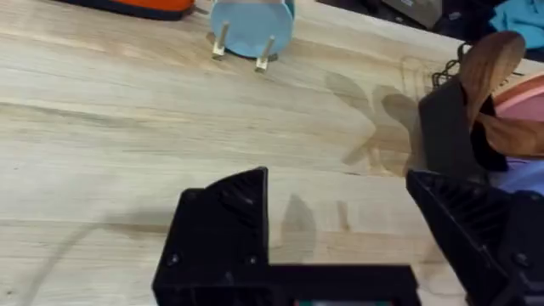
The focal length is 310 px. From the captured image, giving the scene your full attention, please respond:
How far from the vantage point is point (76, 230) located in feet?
1.193

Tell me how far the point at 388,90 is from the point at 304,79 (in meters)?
0.168

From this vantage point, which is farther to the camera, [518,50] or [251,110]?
[251,110]

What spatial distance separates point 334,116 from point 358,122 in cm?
4.5

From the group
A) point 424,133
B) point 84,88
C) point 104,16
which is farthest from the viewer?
point 424,133

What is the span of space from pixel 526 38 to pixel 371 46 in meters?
1.745

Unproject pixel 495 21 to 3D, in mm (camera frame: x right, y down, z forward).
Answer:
(1340, -800, 1840)

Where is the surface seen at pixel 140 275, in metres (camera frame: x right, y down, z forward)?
(-0.155, 0.143, 0.371)

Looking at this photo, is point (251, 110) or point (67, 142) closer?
point (67, 142)

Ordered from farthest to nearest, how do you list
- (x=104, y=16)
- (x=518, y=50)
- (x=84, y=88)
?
1. (x=104, y=16)
2. (x=84, y=88)
3. (x=518, y=50)

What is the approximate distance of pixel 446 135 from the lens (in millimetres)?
466

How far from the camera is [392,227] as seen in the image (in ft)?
1.618

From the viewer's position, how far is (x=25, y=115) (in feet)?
1.243

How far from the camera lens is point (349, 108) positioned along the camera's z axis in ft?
1.737

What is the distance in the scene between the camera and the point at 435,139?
1.610 ft

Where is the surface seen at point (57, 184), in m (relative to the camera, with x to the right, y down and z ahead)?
(-0.254, 0.033, 0.370)

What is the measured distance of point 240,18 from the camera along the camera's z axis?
423 mm

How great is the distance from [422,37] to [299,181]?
0.423 m

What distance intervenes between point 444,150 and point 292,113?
238mm

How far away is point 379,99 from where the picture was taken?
0.555 m

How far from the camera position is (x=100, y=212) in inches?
14.81

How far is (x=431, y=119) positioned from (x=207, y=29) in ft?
1.271

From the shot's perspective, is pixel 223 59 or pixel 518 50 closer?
pixel 518 50
